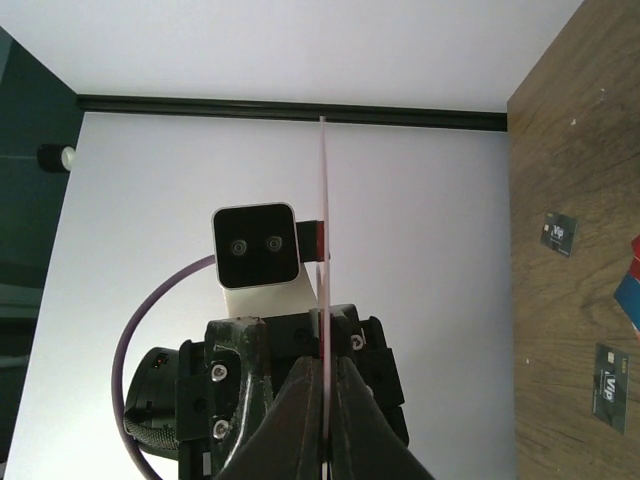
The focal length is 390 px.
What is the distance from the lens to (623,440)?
40.9 centimetres

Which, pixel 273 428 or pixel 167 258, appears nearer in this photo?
pixel 273 428

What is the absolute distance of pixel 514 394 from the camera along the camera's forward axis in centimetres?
66.4

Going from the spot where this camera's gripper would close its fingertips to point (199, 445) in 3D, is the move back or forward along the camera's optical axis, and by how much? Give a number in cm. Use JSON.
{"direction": "forward", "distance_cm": 7.5}

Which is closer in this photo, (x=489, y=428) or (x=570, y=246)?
(x=570, y=246)

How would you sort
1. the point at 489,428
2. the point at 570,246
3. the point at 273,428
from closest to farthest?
the point at 273,428 < the point at 570,246 < the point at 489,428

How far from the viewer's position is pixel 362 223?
80.9 cm

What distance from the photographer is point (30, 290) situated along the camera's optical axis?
82.94 inches

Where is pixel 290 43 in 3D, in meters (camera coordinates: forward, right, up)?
(0.668, -0.047, 0.339)

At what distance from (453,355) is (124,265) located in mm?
685

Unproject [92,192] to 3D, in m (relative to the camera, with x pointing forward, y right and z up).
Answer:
(0.843, -0.491, 0.104)

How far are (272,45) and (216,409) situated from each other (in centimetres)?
66.2

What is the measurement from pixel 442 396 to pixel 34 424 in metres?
0.78

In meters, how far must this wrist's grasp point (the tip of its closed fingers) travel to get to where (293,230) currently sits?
0.12

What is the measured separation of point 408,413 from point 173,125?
77.6 cm

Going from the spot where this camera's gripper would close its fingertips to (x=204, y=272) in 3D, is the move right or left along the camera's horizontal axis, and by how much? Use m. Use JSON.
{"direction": "left", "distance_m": 0.231}

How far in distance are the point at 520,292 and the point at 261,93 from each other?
2.086 ft

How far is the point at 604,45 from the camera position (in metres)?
0.48

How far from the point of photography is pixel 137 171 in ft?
2.79

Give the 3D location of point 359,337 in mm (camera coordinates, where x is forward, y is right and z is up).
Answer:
(176, 19, -44)

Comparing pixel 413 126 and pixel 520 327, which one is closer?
pixel 520 327

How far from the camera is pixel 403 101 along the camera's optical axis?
0.81m

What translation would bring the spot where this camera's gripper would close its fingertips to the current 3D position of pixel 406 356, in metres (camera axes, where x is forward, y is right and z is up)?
(0.654, 0.169, -0.190)

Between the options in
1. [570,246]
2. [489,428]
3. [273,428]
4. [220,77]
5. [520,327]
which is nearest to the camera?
[273,428]

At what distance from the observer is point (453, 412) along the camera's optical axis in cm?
72.4

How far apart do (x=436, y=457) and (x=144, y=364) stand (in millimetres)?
649

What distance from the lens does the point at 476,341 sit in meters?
0.75
